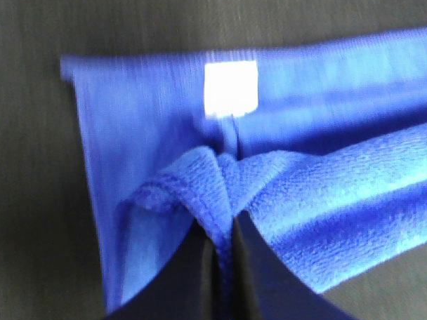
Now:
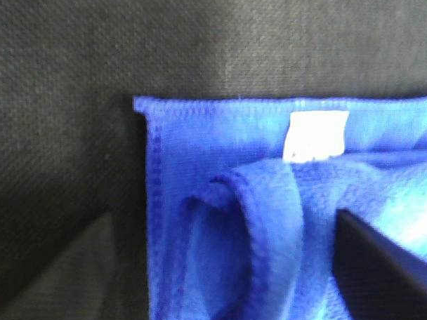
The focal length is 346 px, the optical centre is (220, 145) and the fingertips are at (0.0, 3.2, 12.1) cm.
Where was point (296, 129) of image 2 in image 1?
[212, 82]
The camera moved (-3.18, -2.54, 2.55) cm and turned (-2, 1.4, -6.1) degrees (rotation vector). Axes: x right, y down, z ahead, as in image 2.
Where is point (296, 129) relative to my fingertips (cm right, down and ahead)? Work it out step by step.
In image 1: (212, 82)
Lens distortion: small
Corrected for the turn = (212, 82) rotated by (2, -1.4, 6.1) degrees = (211, 68)
Parallax in x = 211 − 296 = -85 px
Pixels from centre = 211 − 220 = -9 px
Depth = (focal length × move right − pixels from centre × move ahead) ÷ parallax = (346 × (-3.18) − (-9) × 2.55) ÷ (-85) = (-1100.28 − (-22.95)) ÷ (-85) = -1077.33 ÷ (-85) = 12.7 cm
Right of the camera = (x − centre x) × depth ÷ focal length = (296 − 220) × 12.7 ÷ 346 = 2.8 cm
Down from the camera = (y − centre y) × depth ÷ focal length = (129 − 145) × 12.7 ÷ 346 = -0.6 cm
From the fingertips = (right, down, depth) − fingertips = (2.8, -0.6, 12.7) − (0.0, 3.2, 12.1) = (2.8, -3.8, 0.6) cm
Is that point where the fingertips would close? no
